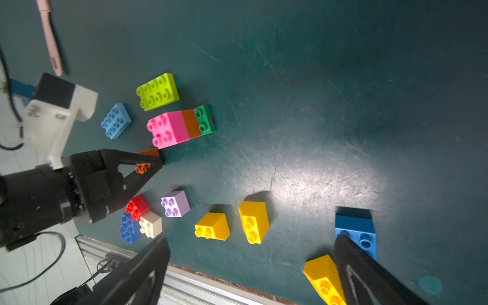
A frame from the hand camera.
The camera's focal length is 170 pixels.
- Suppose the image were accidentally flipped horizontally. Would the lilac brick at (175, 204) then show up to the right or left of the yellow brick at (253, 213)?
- Right.
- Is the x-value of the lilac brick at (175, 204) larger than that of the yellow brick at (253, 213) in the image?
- No.
